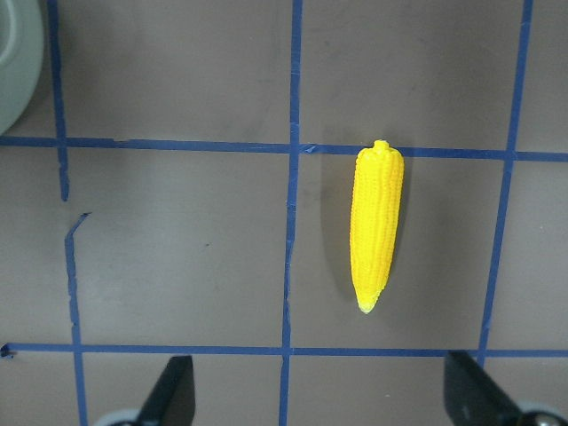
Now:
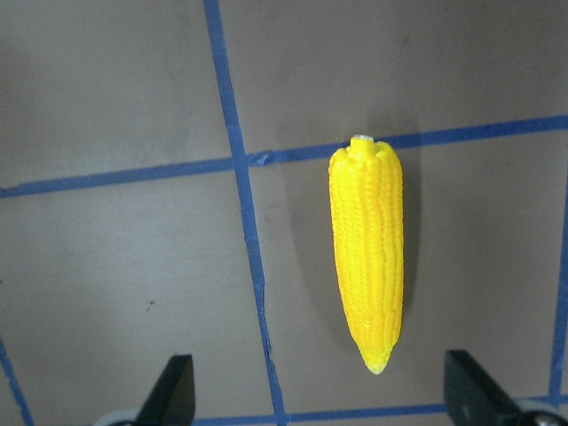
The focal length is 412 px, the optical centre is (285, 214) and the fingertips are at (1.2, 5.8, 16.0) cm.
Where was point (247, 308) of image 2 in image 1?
[278, 258]
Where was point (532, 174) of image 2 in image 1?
[479, 186]
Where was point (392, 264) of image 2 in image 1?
[391, 227]
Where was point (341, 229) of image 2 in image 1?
[361, 198]
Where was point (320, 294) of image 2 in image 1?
[332, 252]
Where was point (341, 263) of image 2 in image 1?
[357, 222]
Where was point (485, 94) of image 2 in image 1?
[456, 129]
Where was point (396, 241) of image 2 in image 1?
[395, 211]
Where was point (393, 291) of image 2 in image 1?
[389, 246]
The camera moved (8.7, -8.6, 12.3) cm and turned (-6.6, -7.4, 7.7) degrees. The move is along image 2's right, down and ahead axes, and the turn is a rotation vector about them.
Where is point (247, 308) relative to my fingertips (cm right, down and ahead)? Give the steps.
In image 1: (278, 258)
Lens distortion: small
Without the rotation = (278, 258) rotated by (6.6, 7.4, -7.7) degrees = (334, 208)
Disparity in y = 208 - 308 = -100 px
Pixels from centre = 208 - 214 = -6 px
Depth = (focal length * move down - pixels from centre * move ahead) / disparity = (412 * (-8.6) - (-6) * 12.3) / (-100) = (-3543.2 - (-73.8)) / (-100) = -3469.4 / (-100) = 34.7 cm
Right of the camera = (x - centre x) * depth / focal length = (247 - 285) * 34.7 / 412 = -3.2 cm
Down from the camera = (y - centre y) * depth / focal length = (308 - 214) * 34.7 / 412 = 7.9 cm
From the fingertips = (right, down, depth) - fingertips = (-3.2, 7.9, 34.7) - (1.2, 5.8, 16.0) = (-4.4, 2.1, 18.7) cm
Between the fingers? no
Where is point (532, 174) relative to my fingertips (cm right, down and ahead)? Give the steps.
In image 1: (479, 186)
Lens distortion: small
Without the rotation = (479, 186) rotated by (6.6, 7.4, -7.7) degrees = (544, 102)
Disparity in y = 102 - 174 = -72 px
Pixels from centre = 102 - 214 = -112 px
Depth = (focal length * move down - pixels from centre * move ahead) / disparity = (412 * (-8.6) - (-112) * 12.3) / (-72) = (-3543.2 - (-1377.6)) / (-72) = -2165.6 / (-72) = 30.1 cm
Right of the camera = (x - centre x) * depth / focal length = (532 - 285) * 30.1 / 412 = 18.0 cm
Down from the camera = (y - centre y) * depth / focal length = (174 - 214) * 30.1 / 412 = -2.9 cm
From the fingertips = (right, down, depth) - fingertips = (18.0, -2.9, 30.1) - (1.2, 5.8, 16.0) = (16.8, -8.7, 14.1) cm
Between the fingers? no
